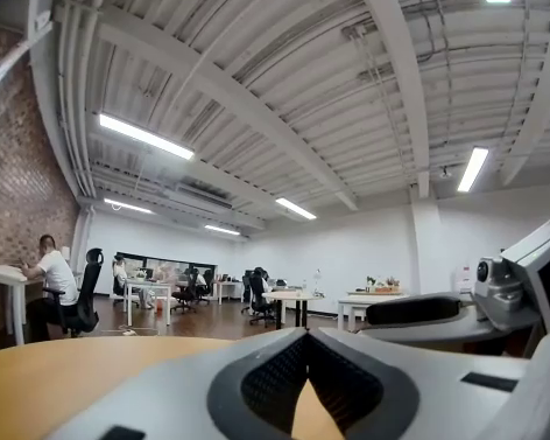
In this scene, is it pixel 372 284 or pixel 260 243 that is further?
pixel 260 243

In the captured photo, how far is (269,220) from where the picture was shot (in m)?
5.082

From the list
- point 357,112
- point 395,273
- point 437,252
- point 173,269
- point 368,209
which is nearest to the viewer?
point 357,112

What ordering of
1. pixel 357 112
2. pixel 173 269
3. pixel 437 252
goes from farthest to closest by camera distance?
1. pixel 173 269
2. pixel 437 252
3. pixel 357 112

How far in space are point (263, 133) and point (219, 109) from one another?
2.002 ft

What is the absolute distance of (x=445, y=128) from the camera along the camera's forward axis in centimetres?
156.7

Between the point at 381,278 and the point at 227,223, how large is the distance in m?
4.138

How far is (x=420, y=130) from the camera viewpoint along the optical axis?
4.973 feet

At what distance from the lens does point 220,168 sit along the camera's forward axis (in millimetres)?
3088

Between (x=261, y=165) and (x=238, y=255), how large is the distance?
314.3cm

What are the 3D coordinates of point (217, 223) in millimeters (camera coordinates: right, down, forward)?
(-1608, 77, 4864)

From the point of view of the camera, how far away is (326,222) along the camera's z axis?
4.040 meters

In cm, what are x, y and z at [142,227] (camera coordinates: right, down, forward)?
(-337.6, 9.3, 403.2)

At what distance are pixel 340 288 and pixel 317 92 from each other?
3503 mm

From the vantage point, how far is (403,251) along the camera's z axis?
289.2 centimetres

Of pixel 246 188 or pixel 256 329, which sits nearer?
pixel 256 329

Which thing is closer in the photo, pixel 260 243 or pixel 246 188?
pixel 246 188

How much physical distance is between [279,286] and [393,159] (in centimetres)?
309.5

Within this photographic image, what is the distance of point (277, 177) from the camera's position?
3.296 m

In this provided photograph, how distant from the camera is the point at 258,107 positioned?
174.3cm

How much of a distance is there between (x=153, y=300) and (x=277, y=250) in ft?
10.910

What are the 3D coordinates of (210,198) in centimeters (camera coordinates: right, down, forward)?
(-136.9, -45.9, 369.7)

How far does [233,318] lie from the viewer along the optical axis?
3.161 meters
